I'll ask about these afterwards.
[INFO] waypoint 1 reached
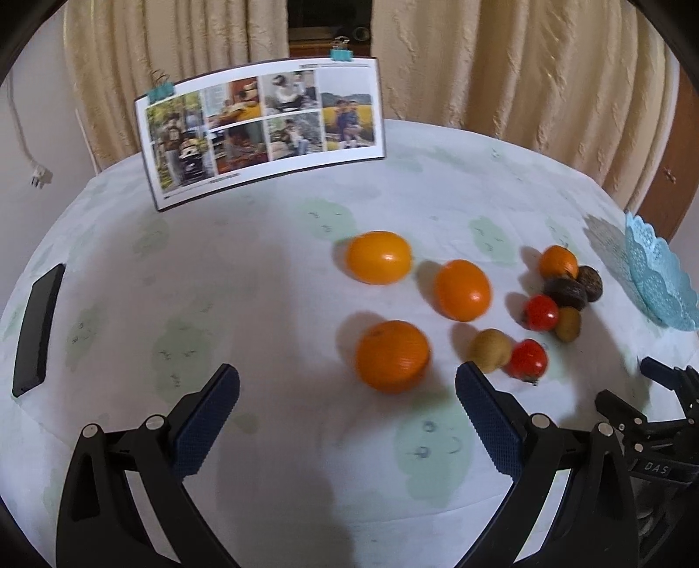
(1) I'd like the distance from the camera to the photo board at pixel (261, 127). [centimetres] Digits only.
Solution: 24.9
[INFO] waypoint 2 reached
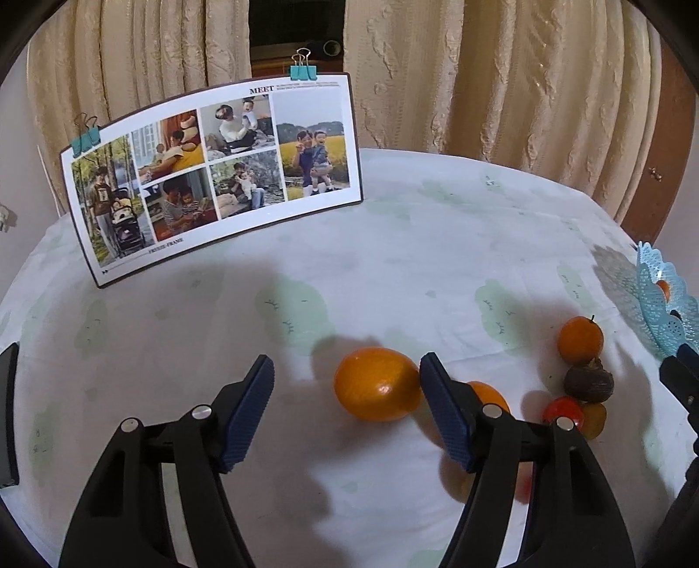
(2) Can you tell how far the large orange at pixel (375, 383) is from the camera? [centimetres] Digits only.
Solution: 11.0
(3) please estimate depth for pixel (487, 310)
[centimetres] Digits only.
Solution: 18.1
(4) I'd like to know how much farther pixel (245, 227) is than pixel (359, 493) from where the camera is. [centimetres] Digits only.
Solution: 13.2
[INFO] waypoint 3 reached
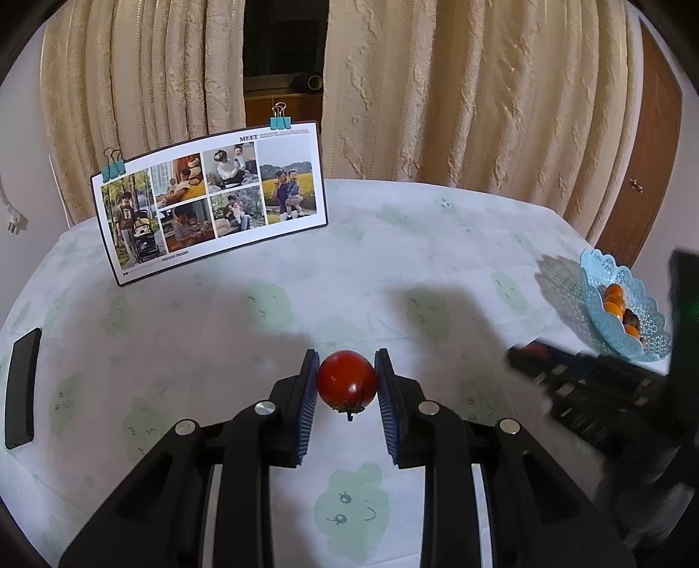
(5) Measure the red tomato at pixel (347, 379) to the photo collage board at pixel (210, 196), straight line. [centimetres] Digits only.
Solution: 27.2
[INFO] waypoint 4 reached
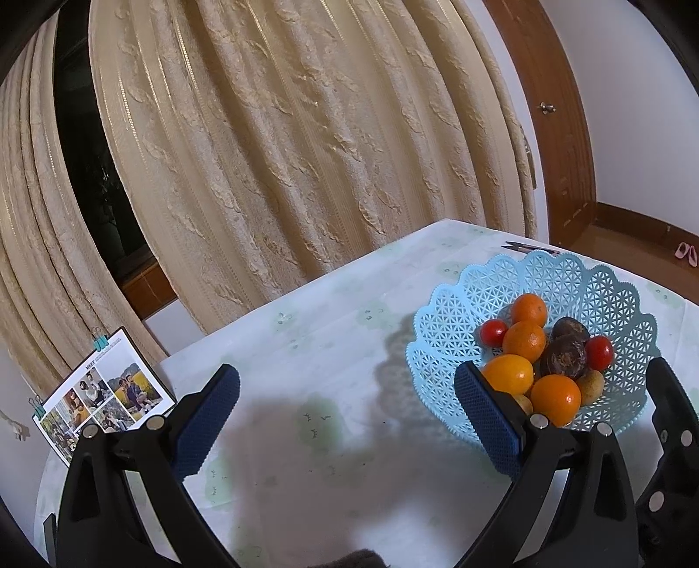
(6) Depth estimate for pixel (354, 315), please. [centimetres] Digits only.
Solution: 36.0
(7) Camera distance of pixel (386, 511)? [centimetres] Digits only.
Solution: 13.8
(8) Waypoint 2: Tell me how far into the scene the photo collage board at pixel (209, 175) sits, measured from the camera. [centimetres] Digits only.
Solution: 19.7
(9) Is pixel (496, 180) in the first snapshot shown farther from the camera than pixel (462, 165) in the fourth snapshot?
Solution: No
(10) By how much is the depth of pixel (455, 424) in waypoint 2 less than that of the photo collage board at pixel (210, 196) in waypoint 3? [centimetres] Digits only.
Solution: 19.8
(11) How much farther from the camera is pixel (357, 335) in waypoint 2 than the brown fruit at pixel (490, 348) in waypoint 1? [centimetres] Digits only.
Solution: 3.2
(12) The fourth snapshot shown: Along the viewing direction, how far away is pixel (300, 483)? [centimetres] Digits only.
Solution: 17.8
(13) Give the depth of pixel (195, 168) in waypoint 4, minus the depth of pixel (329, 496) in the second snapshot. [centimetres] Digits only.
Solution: 36.7
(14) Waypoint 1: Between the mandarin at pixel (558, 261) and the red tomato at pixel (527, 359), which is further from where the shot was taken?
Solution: mandarin
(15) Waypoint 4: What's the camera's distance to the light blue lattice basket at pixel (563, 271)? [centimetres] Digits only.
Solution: 20.5
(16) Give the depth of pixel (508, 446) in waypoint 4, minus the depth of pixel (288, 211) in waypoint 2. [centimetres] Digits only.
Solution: -18.7
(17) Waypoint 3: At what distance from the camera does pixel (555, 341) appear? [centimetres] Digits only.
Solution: 22.7
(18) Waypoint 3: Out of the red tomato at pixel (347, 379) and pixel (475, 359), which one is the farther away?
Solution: pixel (475, 359)
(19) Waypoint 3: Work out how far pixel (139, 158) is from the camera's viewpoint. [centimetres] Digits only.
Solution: 20.8
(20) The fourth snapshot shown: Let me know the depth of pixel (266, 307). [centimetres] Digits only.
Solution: 43.1
